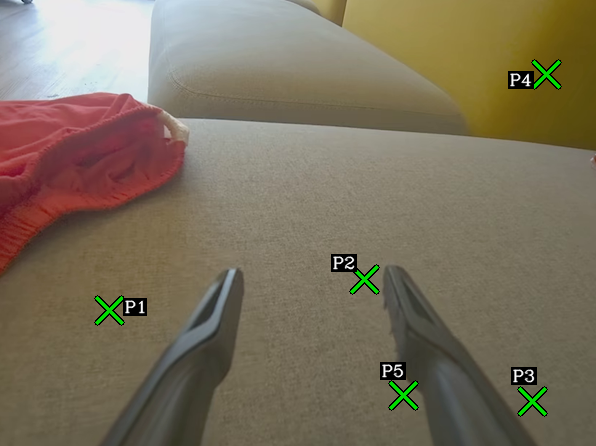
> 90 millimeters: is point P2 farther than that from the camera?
Yes.
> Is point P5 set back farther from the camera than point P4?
No.
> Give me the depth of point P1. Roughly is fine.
About 147 millimeters from the camera.
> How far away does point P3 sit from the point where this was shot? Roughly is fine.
Roughly 141 millimeters from the viewpoint.
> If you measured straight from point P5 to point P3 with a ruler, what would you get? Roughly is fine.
It comes to 59 millimeters.
